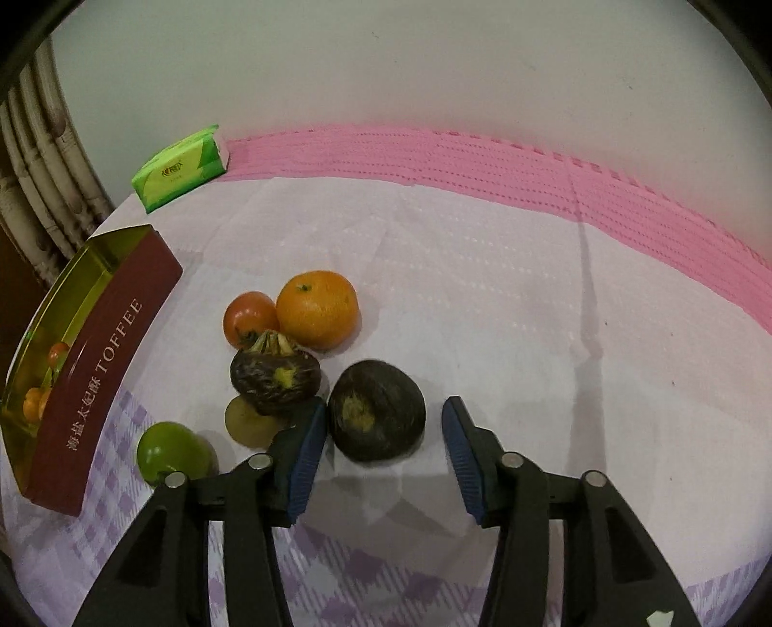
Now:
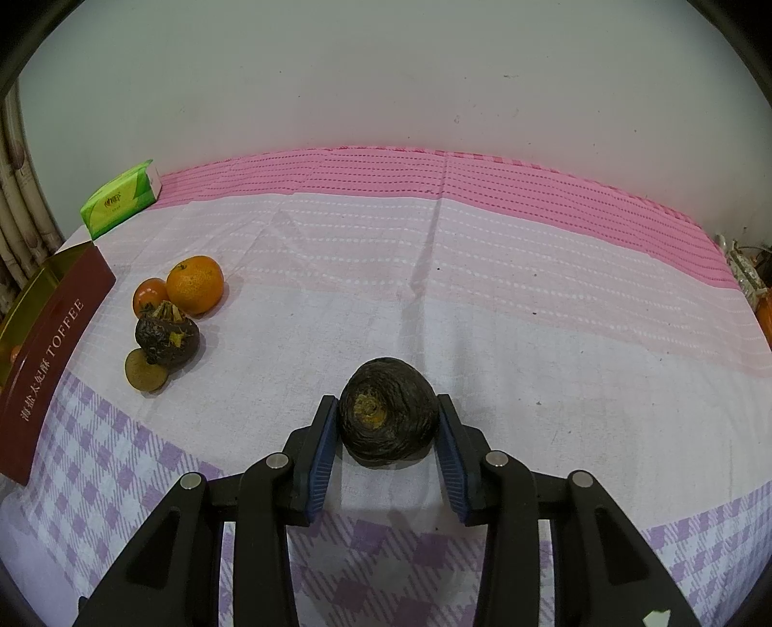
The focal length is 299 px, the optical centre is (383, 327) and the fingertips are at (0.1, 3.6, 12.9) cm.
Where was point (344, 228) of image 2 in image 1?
[492, 247]
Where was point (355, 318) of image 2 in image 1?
[531, 377]
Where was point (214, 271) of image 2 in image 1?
[351, 297]
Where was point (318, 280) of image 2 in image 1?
[481, 319]
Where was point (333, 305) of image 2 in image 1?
[504, 356]
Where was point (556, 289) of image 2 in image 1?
[685, 351]
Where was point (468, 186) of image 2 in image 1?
[600, 209]
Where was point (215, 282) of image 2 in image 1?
[353, 312]
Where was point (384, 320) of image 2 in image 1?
[560, 382]
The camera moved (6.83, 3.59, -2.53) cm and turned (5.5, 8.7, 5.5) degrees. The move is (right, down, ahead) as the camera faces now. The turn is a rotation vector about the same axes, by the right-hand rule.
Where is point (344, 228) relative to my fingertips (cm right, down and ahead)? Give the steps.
Same point in image 1: (492, 247)
Lens distortion: too large to triangulate
Depth by eye: about 21.9 cm
Right of the camera: about -3.0 cm
Down from the camera: about -7.6 cm
From the fingertips = (right, down, depth) - fingertips = (-3.0, -7.6, 21.9) - (0.1, 3.6, 12.9) = (-3.1, -11.2, 9.0) cm
Would closing now pinch that exact spot? no
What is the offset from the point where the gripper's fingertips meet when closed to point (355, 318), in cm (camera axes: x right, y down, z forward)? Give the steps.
Same point in image 1: (531, 377)
Lens distortion: too large to triangulate
Depth by eye: about 16.1 cm
Right of the camera = (x - centre x) * depth / focal length = (355 - 383) * 16.1 / 299 = -1.5 cm
Down from the camera = (y - centre y) * depth / focal length = (318 - 327) * 16.1 / 299 = -0.5 cm
From the fingertips = (right, down, depth) - fingertips = (-1.5, -0.5, 16.1) - (0.1, 3.6, 12.9) = (-1.6, -4.1, 3.2) cm
Would closing now pinch that exact spot? no
